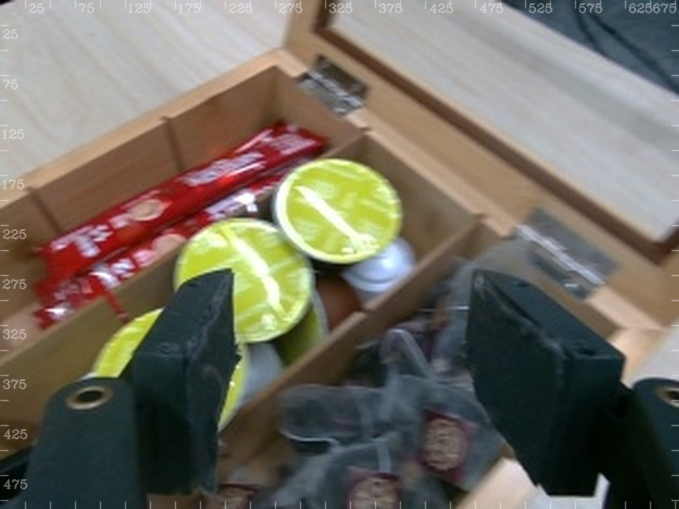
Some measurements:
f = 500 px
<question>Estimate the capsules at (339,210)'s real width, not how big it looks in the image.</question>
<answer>About 5.5 centimetres.</answer>
